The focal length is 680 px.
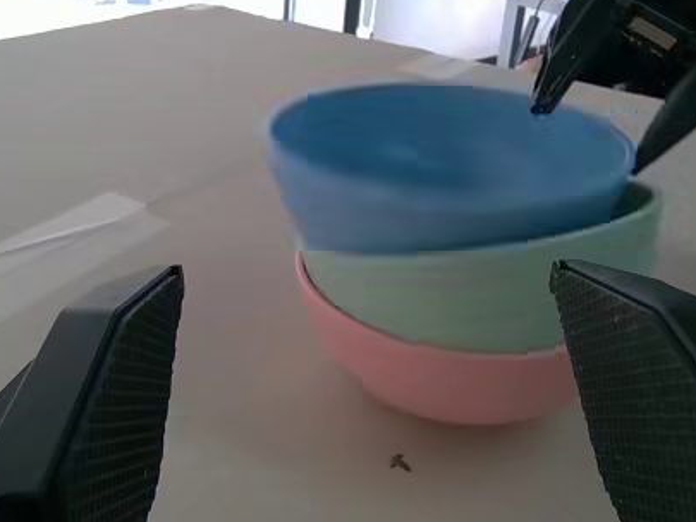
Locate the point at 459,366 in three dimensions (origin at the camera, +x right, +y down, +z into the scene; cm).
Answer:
(3.6, 3.4, 22.5)

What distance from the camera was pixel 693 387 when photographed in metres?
0.071

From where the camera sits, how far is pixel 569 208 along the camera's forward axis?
0.225 meters

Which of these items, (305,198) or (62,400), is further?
(305,198)

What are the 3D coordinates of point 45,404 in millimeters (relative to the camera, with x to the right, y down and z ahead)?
(-29, 14, 65)

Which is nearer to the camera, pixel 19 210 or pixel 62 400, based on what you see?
pixel 62 400

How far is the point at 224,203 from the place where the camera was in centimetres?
43.0

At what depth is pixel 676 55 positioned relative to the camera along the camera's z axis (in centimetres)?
26.9

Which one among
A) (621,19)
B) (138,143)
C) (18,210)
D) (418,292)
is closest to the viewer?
(418,292)

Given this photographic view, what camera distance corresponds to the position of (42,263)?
0.358 metres

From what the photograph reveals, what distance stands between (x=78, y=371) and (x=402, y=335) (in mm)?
168

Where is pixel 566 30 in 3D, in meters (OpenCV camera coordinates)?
(0.087, -0.092, 0.270)

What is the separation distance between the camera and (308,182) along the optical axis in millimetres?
235

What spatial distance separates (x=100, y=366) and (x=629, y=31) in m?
0.269

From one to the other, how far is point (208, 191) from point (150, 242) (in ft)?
0.237

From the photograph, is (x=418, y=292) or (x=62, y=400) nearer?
(x=62, y=400)

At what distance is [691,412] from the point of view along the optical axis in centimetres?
7.1

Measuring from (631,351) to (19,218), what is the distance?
15.42 inches

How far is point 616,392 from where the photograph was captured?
87 millimetres

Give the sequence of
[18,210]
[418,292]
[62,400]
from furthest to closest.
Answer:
[18,210] > [418,292] > [62,400]

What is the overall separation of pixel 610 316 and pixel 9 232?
374mm

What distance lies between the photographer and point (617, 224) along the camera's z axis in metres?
0.219

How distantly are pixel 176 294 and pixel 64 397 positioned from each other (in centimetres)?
3.6
